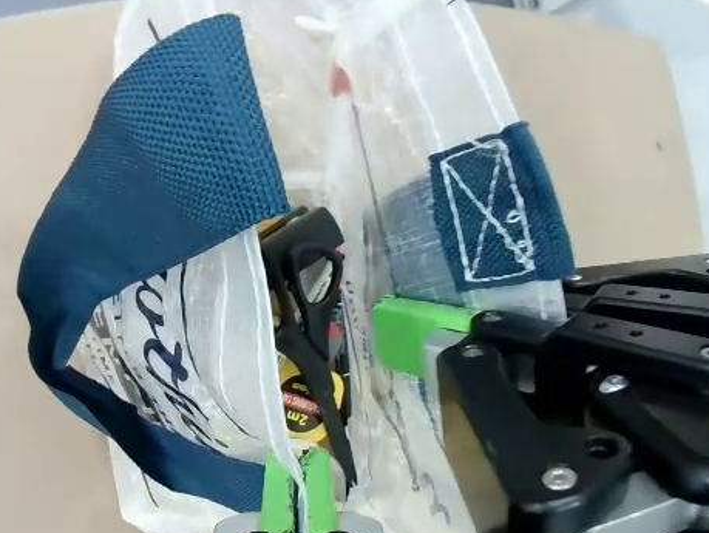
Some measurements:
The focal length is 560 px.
Looking at the spot at column 78, row 3 and the spot at column 519, row 95, the camera sits closer to the spot at column 519, row 95.
The 3D distance between the spot at column 519, row 95 and the spot at column 93, row 113 comes to 14.0 inches.
The scene depth at the spot at column 647, row 39 is 22.5 inches.
distance from the spot at column 647, row 39 to the spot at column 544, row 487 is roughly 26.2 inches
Of the spot at column 556, row 23 and the spot at column 544, row 487, the one in front from the camera's view is the spot at column 544, row 487.
